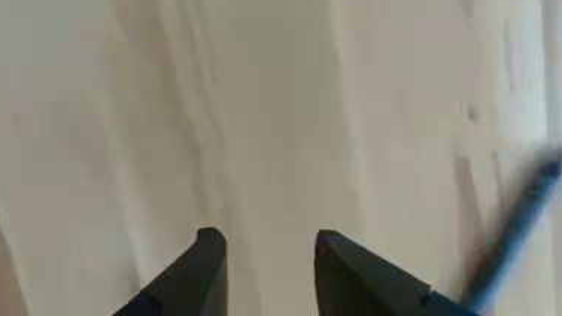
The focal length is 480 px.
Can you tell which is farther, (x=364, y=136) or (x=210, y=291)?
(x=364, y=136)

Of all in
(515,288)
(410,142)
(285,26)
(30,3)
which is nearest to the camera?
(30,3)

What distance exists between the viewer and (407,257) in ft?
0.683

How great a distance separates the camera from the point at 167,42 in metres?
0.169

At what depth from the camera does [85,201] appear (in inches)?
6.68

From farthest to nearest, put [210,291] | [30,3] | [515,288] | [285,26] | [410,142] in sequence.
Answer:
1. [515,288]
2. [410,142]
3. [285,26]
4. [30,3]
5. [210,291]

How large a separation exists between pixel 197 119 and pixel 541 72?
143mm

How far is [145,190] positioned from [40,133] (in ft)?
0.137

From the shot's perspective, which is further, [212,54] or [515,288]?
[515,288]

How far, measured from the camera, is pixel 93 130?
166 mm

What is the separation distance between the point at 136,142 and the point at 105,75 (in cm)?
2.6

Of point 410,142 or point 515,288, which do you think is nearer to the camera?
point 410,142

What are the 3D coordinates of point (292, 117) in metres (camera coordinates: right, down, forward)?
(0.004, -0.016, 0.185)

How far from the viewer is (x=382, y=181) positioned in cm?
19.9

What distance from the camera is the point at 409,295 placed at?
0.244ft

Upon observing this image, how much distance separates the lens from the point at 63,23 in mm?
158

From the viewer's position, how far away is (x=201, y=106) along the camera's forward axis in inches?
6.91

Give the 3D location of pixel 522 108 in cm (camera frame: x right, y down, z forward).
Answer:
(9.9, -2.1, 21.0)

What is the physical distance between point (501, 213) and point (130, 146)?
0.158m

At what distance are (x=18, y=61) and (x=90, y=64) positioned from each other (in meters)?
0.024

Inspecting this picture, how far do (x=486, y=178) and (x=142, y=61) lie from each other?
0.148m

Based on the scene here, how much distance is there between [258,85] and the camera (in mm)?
180

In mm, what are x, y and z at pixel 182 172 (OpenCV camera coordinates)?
(-37, 5, 177)
